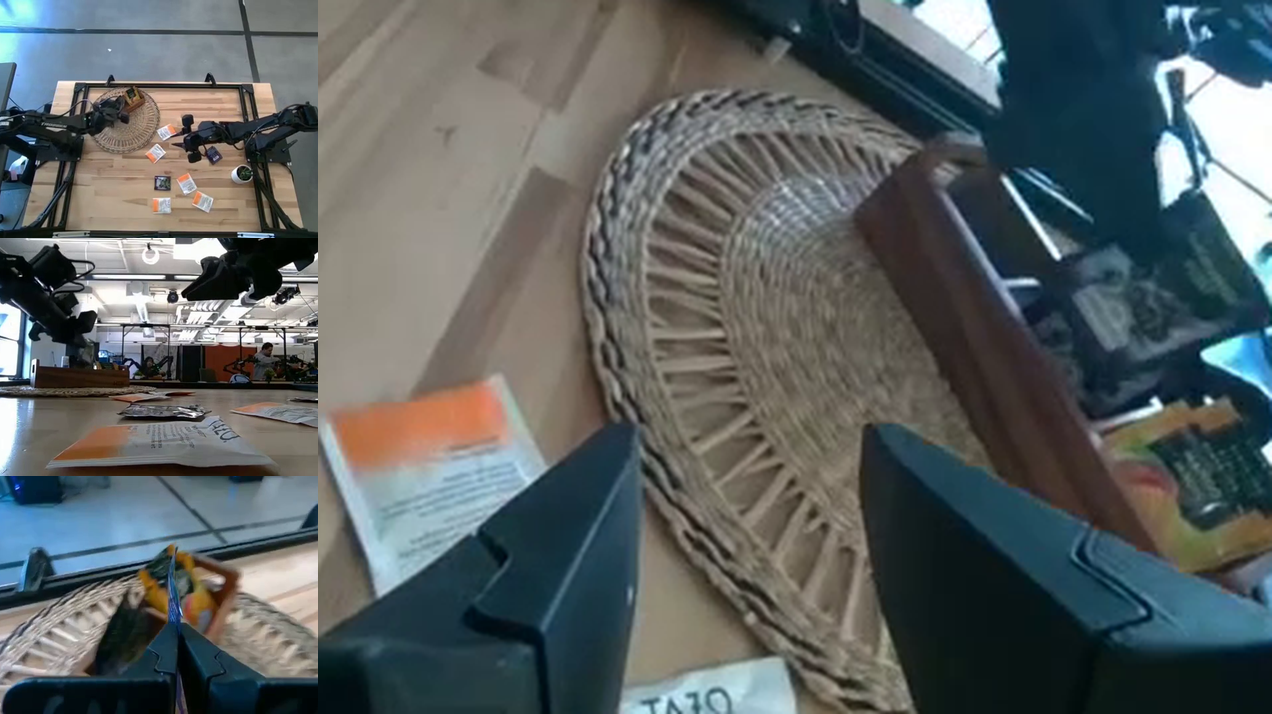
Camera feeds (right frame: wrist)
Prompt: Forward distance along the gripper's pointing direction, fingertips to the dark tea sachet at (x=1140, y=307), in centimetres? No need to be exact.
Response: 27 cm

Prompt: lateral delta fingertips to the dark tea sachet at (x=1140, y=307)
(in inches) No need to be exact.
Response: 8 in to the right

